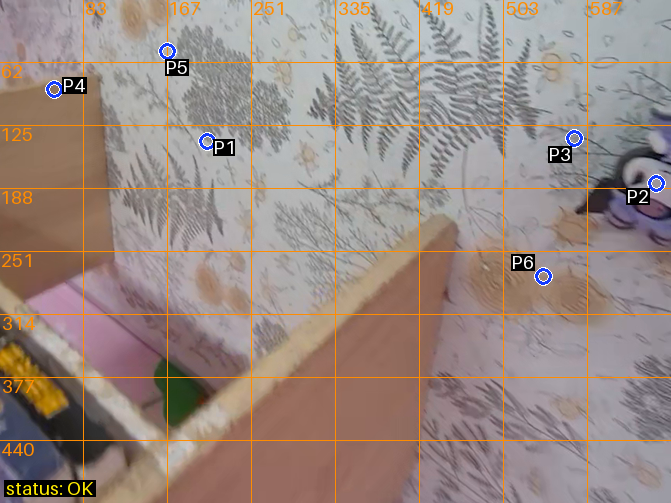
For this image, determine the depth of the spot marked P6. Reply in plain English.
The depth is 30.3 centimetres.
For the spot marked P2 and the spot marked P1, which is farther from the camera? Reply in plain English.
The spot marked P1, it's more distant.
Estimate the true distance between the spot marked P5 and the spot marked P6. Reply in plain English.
Somewhere around 33.5 centimetres.
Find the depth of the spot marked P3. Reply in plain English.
I'd say 26.3 centimetres.
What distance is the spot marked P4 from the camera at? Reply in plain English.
Around 46.9 centimetres.
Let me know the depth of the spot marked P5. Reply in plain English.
Looks like 42.4 centimetres.
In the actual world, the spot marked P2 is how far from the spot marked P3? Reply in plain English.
5.2 centimetres
